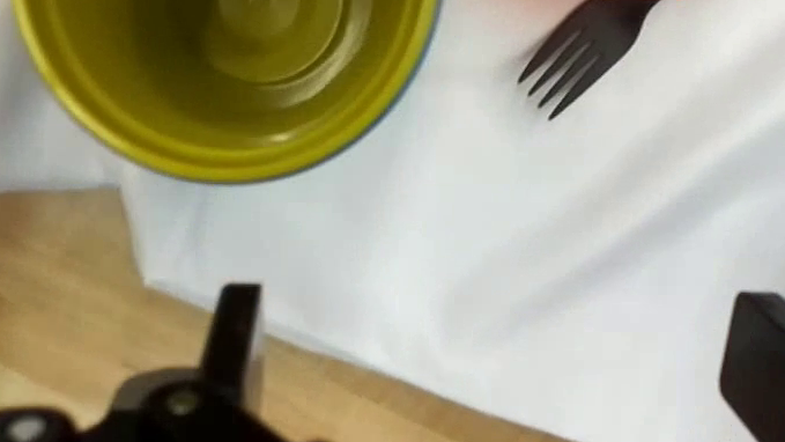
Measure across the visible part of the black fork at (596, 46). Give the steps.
True span ≈ 2.6 cm
Endpoints: (567, 17), (616, 65)
Span in pixels = √((616 - 567)² + (65 - 17)²) = 69 px
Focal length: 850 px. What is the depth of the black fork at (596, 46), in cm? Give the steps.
Distance = focal length · true span / span in pixels = 850 · 2.6 / 69 = 32.0 cm
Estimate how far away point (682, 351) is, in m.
0.35
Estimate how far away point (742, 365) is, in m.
0.15
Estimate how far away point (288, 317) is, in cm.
32.9
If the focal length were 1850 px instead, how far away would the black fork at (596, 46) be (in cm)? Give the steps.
Distance = focal length · true span / span in pixels = 1850 · 2.6 / 69 = 69.7 cm
